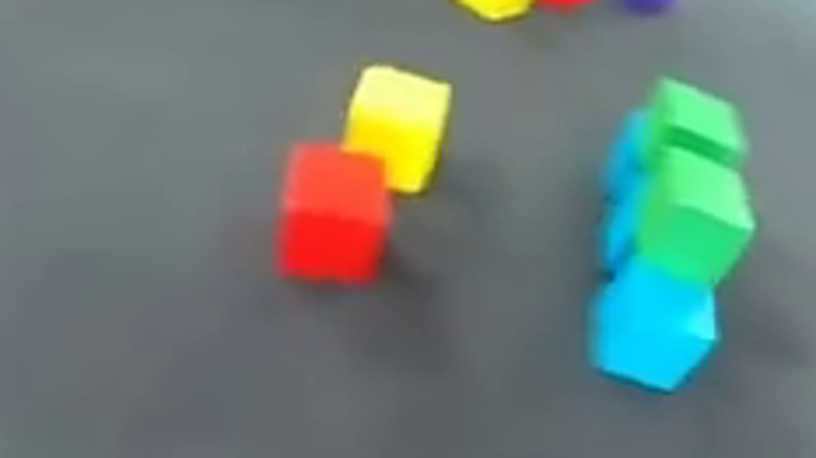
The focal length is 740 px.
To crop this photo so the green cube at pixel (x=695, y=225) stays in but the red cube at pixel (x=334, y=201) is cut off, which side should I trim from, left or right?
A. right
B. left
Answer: B
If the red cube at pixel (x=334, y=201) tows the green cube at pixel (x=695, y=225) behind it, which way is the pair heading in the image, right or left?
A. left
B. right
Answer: A
